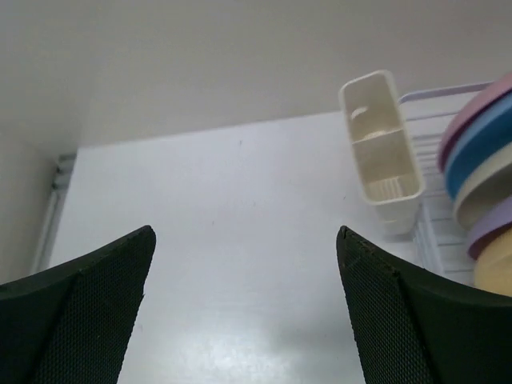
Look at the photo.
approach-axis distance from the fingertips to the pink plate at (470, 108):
5.5 in
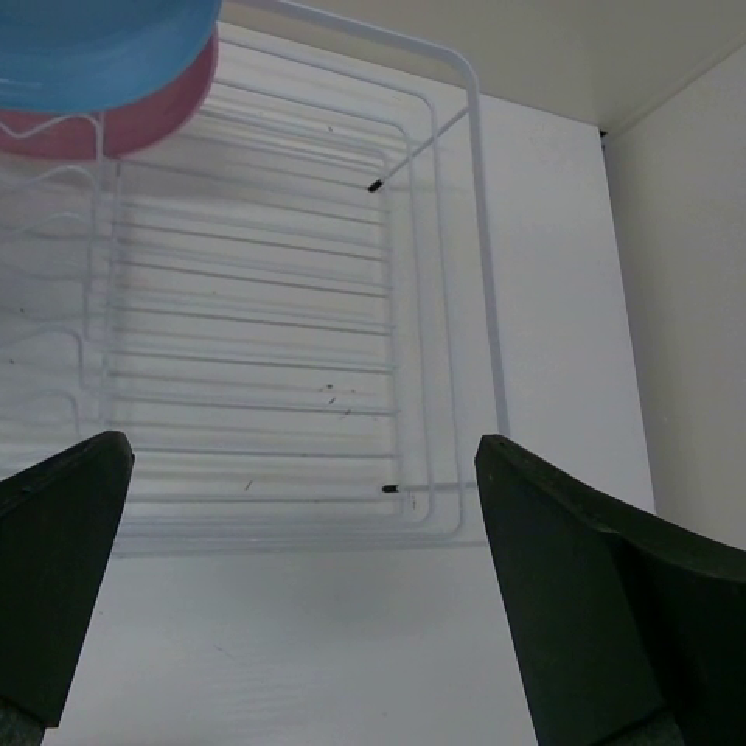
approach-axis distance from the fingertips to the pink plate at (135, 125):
9.5 in
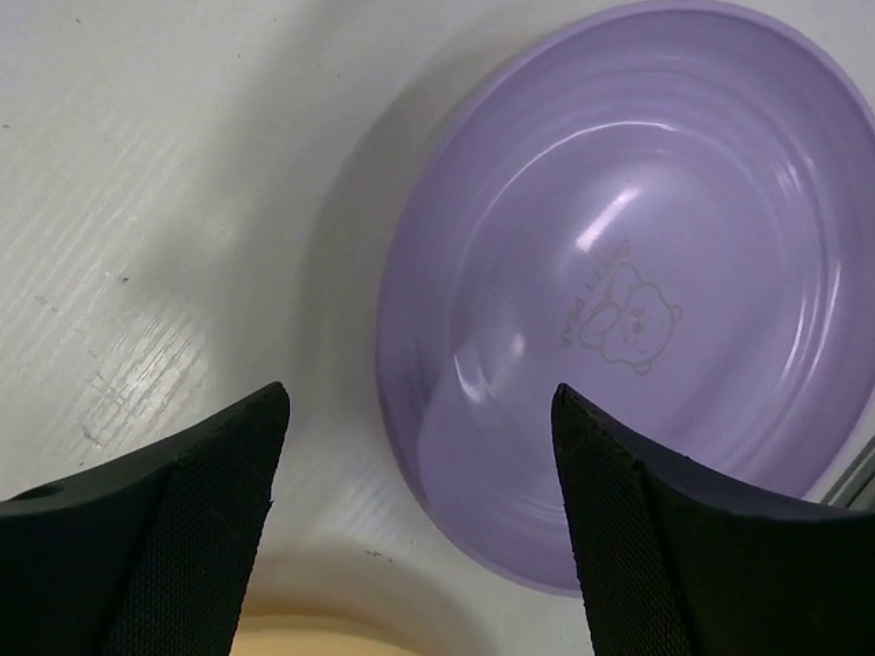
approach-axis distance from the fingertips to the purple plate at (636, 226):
2.8 in
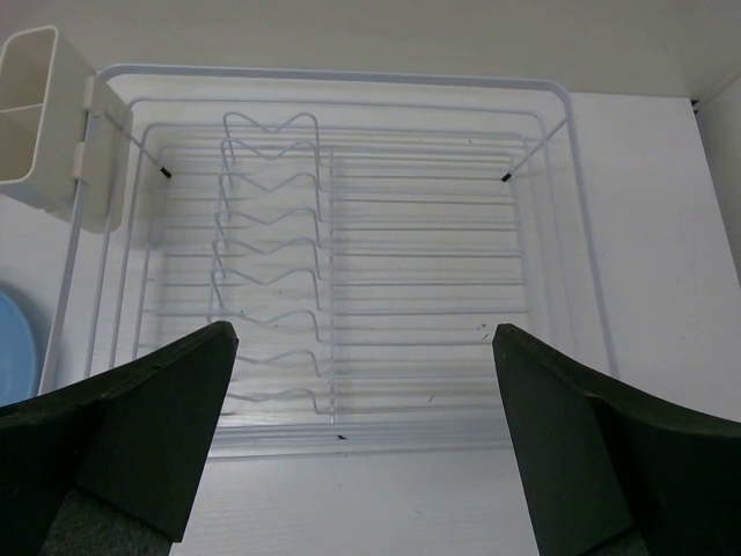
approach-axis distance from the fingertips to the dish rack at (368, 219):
10.4 in
